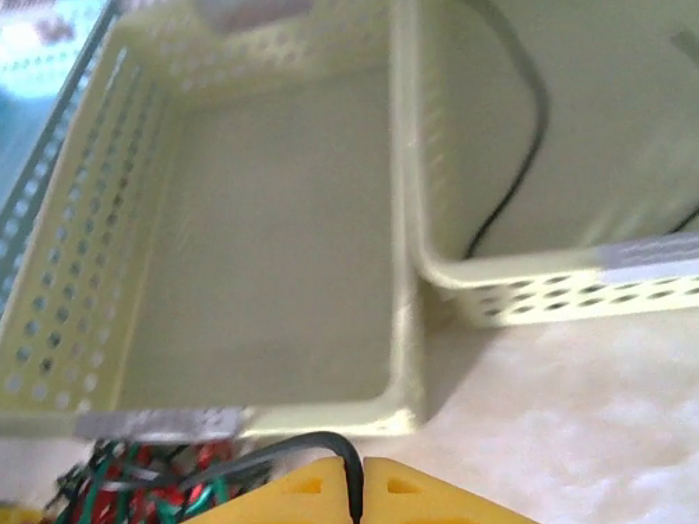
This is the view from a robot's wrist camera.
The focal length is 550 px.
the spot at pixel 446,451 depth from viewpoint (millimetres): 255
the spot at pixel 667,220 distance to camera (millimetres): 276
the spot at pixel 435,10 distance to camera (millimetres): 366
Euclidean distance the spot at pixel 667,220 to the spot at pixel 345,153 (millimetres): 193
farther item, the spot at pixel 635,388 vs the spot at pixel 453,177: spot at pixel 453,177
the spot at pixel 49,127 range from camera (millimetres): 350
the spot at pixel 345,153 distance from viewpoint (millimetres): 366
